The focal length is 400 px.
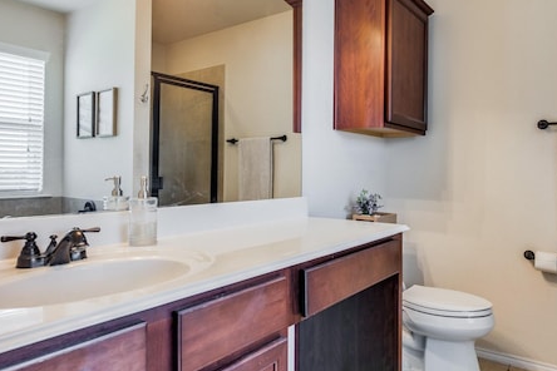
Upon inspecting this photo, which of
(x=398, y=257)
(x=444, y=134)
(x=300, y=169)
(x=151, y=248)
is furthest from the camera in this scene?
(x=444, y=134)

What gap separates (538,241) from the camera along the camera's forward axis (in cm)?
204

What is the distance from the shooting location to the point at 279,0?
1.83 m

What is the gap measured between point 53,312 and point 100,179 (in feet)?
2.18

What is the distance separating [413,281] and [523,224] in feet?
2.46

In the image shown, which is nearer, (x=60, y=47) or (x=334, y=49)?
(x=60, y=47)

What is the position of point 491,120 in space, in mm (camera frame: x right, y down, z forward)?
(1225, -371, 2186)

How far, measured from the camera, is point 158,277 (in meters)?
1.04

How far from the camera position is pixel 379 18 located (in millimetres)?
1953

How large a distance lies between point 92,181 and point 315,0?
142cm

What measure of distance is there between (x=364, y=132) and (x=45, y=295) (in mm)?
1781

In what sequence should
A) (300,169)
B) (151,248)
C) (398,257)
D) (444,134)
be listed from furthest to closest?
1. (444,134)
2. (300,169)
3. (398,257)
4. (151,248)

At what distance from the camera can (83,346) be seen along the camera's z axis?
639mm

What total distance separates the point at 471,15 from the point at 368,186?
1176 mm

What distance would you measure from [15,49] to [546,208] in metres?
2.35

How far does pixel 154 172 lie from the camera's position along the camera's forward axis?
4.46 ft

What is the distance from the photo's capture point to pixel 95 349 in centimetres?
65

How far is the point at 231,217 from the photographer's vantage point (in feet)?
5.29

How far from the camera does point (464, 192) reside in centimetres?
228

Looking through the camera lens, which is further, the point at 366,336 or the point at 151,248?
the point at 366,336

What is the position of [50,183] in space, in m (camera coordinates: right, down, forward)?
(-0.61, -0.01, 1.15)

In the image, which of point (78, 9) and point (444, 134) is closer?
point (78, 9)

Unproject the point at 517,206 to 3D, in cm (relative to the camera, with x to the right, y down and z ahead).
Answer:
(133, 12, 211)
